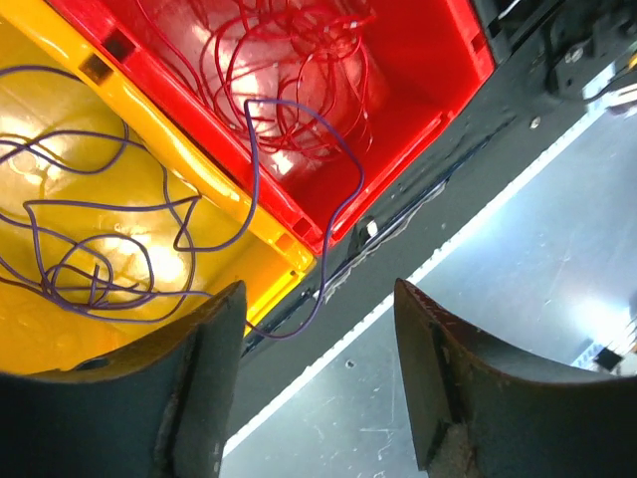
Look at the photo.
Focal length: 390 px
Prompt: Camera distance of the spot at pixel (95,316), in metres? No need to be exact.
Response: It's roughly 0.21 metres from the lens.

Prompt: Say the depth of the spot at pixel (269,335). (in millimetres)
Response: It's roughly 272 millimetres from the lens.

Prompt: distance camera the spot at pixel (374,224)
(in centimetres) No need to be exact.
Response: About 28 centimetres from the camera.

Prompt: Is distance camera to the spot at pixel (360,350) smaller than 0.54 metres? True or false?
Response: True.

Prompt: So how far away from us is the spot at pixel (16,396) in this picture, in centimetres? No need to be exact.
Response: Roughly 4 centimetres.

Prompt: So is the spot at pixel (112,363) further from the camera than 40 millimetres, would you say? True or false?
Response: True.

